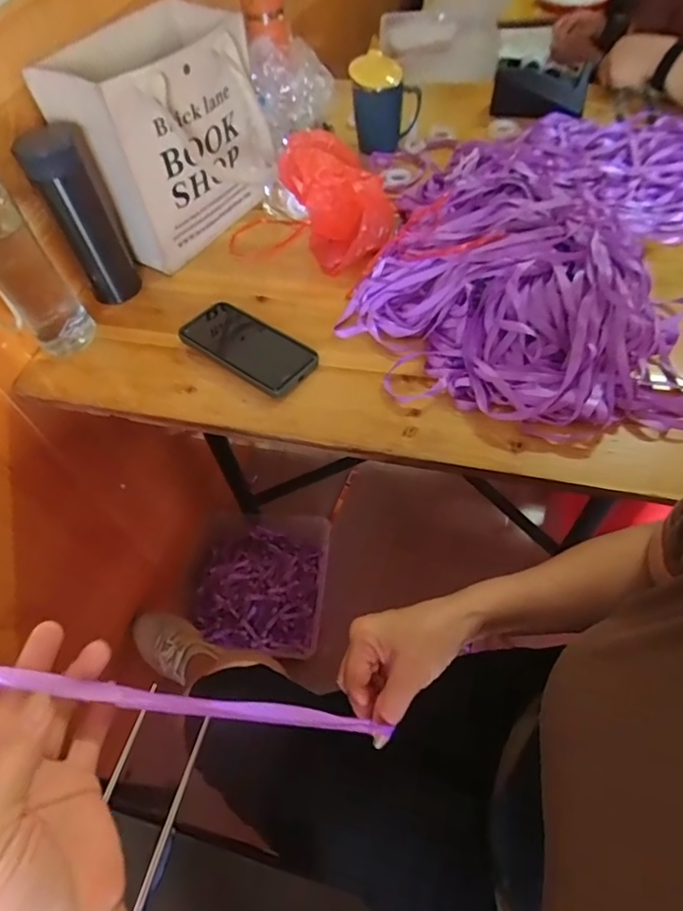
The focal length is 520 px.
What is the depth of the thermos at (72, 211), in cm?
62.8
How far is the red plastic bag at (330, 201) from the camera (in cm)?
66.6
